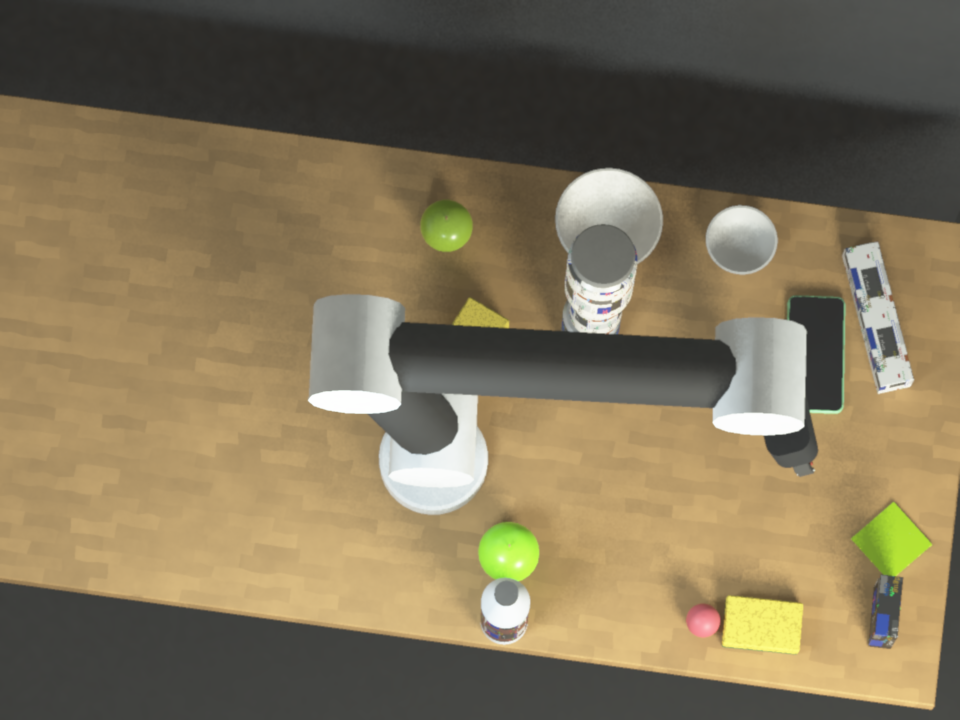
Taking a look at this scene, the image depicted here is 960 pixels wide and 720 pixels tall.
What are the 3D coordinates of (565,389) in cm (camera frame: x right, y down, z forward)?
(9.8, 3.4, 464.3)

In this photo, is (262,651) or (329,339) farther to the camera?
(262,651)

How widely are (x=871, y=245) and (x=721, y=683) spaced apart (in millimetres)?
1040

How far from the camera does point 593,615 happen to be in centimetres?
512.8

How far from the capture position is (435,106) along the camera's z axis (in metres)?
5.67

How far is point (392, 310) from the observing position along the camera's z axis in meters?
4.63

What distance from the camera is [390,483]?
513.2cm

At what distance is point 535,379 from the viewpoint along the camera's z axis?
4.63 metres

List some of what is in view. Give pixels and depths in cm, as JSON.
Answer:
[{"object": "tile", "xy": [891, 541], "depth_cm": 515.3}, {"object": "box", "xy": [877, 317], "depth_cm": 519.1}]

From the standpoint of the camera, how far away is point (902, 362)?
5.18 meters

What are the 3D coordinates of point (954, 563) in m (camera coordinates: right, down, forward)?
(0.715, 0.307, 6.077)

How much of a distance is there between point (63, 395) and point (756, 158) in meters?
1.11

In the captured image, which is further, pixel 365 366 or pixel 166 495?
pixel 166 495

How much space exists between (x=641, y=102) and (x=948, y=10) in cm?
63.4

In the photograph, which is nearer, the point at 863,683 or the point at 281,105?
the point at 863,683

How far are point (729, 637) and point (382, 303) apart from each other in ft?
2.50

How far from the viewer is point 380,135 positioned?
5.84m

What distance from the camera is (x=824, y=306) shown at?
5.22 m
